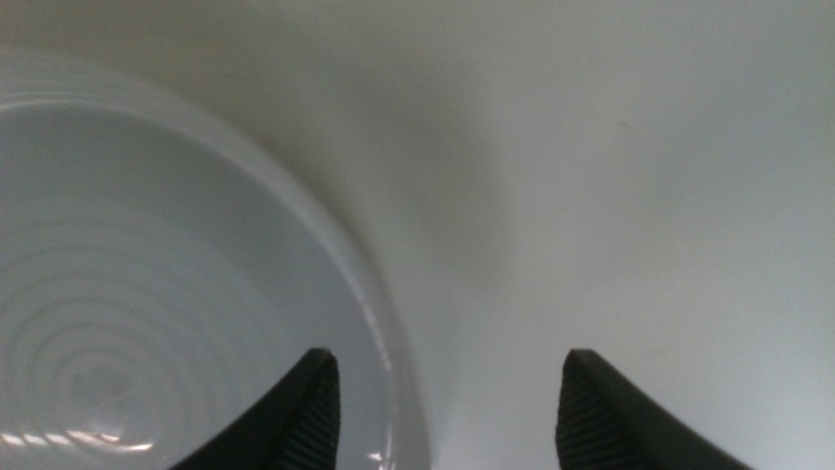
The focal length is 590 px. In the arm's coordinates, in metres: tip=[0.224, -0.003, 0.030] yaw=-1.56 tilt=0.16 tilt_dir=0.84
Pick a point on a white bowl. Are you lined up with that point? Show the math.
White bowl: at (184, 273)
Spot straight below the gripper: (447, 383)
Error right in the picture ~ -0.057 m
Error up in the picture ~ 0.023 m
Picture right, in the arm's axes = (cos(yaw), sin(yaw)) = (cos(-1.56), sin(-1.56)) = (0.011, -1.000)
Picture up, in the arm's axes = (-sin(yaw), cos(yaw)) = (1.000, 0.011)
Move = error right * picture right + error up * picture up = -0.057 * (0.011, -1.000) + 0.023 * (1.000, 0.011) = (0.022, 0.057) m
New position = tip + move = (0.224, -0.003) + (0.022, 0.057) = (0.246, 0.054) m
Length of the move = sqrt(0.022**2 + 0.057**2) = 0.061 m
Lined up (within 0.02 m)? 0.061 >= 0.02, so no
